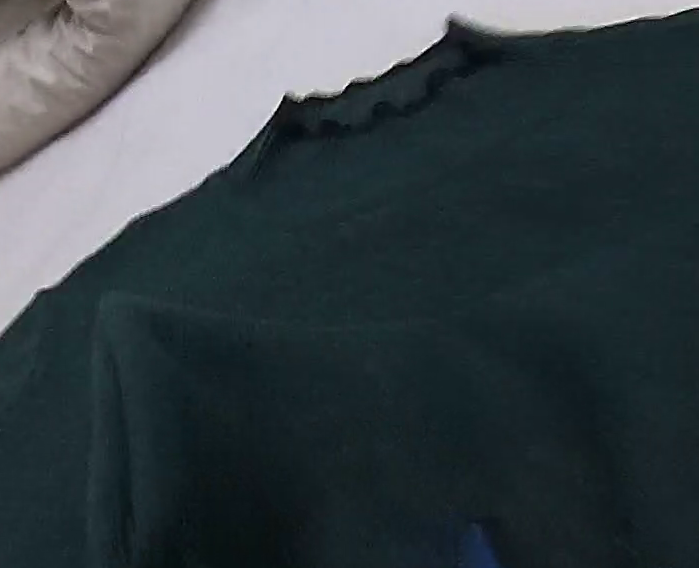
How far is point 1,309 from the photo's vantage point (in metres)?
0.41

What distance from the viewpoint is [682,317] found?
0.14 metres

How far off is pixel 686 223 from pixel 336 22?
1.090ft

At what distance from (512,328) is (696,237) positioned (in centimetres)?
6.2

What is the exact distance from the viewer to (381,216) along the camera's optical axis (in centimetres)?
22.6

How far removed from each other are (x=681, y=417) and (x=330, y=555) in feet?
0.30

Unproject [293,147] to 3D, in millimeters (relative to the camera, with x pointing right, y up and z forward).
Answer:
(-26, 66, 293)

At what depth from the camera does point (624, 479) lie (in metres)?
0.13

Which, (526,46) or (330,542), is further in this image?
(526,46)

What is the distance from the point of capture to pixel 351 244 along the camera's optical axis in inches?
8.77

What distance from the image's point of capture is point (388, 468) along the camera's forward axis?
15.4 centimetres

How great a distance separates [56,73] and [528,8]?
0.55 m

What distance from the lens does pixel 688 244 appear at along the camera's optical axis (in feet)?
0.52

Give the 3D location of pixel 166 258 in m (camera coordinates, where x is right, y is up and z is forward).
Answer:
(-0.085, 0.013, 0.280)

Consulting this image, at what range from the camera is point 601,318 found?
15.4 centimetres

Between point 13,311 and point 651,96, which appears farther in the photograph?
point 13,311

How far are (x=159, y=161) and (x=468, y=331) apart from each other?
31.6 cm

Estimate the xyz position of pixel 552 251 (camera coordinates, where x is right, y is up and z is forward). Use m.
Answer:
(0.061, 0.011, 0.179)

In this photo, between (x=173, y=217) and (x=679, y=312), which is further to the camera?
(x=173, y=217)

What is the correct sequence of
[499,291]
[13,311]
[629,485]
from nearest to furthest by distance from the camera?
[629,485]
[499,291]
[13,311]

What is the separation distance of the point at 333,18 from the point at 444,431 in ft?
1.22

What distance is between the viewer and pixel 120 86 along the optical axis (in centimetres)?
63.4

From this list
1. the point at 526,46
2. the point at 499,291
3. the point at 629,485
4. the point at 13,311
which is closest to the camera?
the point at 629,485
